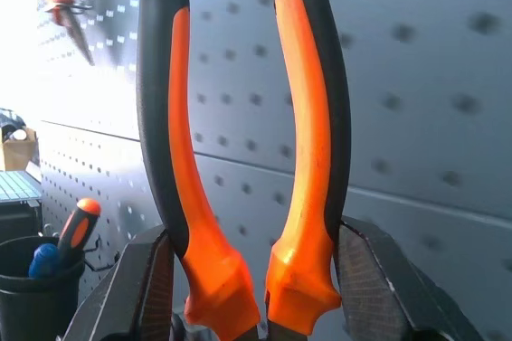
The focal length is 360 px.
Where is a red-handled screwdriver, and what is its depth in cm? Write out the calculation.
Location: (80, 224)
Endpoints: (61, 267), (91, 199)
Size in pixels = √((91 − 61)² + (267 − 199)²) = 74 px
Real size ≈ 7.2 cm
Depth = focal length × real size ÷ size in pixels = 360 × 7.2 ÷ 74 = 35.0 cm
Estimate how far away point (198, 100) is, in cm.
22.6
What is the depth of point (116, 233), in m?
0.365
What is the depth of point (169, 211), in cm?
8.7
